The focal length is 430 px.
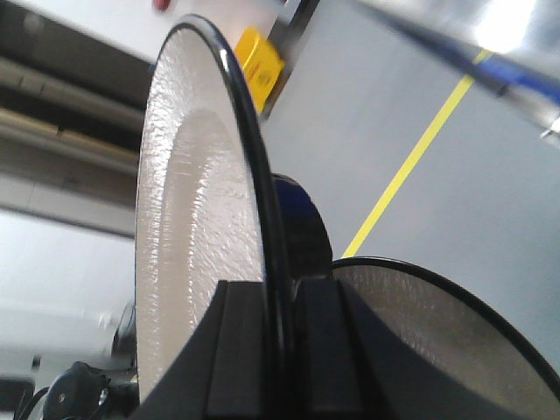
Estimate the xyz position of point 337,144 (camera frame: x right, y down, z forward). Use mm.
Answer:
(295, -270, 2233)

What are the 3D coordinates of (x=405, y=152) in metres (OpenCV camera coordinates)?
(0.530, -0.188, 1.830)

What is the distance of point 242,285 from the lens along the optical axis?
0.338 feet

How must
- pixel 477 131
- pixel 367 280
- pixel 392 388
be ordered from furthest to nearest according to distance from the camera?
pixel 477 131 > pixel 367 280 > pixel 392 388

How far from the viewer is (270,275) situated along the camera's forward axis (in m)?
0.096

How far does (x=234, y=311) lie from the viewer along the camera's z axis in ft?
0.307

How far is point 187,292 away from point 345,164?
1.968 metres

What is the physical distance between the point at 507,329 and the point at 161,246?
19.1 cm

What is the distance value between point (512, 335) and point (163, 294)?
0.615ft

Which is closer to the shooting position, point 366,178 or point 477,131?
point 477,131

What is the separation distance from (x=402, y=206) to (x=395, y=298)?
1.544m

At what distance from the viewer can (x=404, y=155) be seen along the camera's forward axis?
6.006ft

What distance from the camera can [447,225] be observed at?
1.521m

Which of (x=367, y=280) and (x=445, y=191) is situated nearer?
(x=367, y=280)

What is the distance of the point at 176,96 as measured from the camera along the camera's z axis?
210 mm

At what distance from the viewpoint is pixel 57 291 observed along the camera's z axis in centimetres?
355.8

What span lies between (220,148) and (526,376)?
182 millimetres

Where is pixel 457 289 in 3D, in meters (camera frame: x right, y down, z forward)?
(0.095, 0.049, 0.232)

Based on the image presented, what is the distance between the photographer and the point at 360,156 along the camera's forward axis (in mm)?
2049

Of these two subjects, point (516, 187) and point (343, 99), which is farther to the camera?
point (343, 99)

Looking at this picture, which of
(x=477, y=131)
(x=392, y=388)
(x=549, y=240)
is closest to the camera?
(x=392, y=388)

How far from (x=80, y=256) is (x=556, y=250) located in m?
3.227

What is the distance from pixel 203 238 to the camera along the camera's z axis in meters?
0.228
